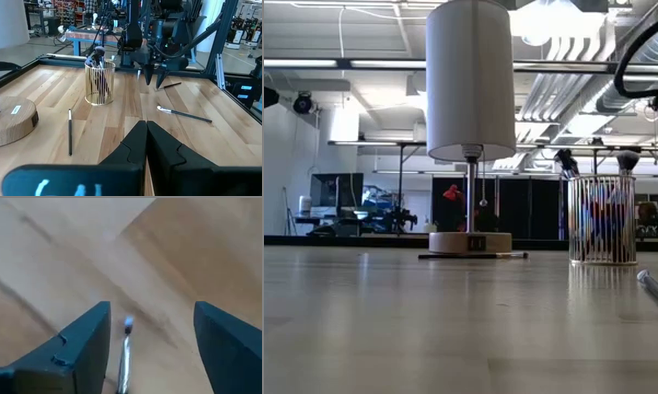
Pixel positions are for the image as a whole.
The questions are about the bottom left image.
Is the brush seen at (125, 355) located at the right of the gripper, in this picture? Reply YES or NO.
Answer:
NO
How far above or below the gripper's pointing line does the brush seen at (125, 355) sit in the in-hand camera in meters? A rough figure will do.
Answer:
down by 0.03
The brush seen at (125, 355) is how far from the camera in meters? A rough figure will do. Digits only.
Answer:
0.13
